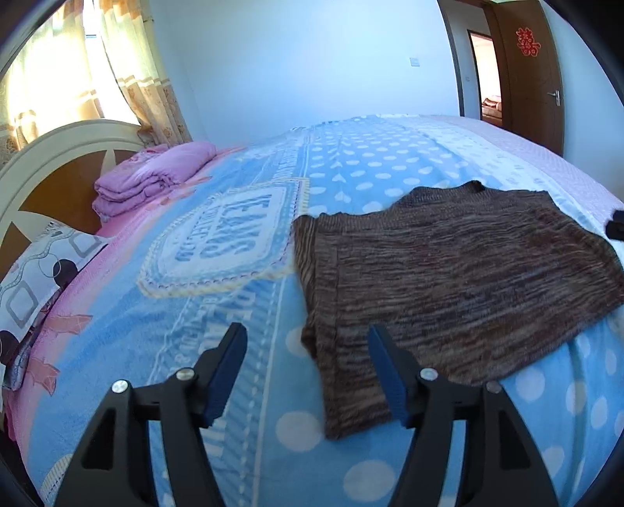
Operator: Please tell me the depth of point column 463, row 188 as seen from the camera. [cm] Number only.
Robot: 29.6
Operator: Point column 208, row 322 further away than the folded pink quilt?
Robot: no
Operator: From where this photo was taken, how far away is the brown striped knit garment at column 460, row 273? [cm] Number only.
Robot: 18.6
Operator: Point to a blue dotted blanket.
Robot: column 242, row 312
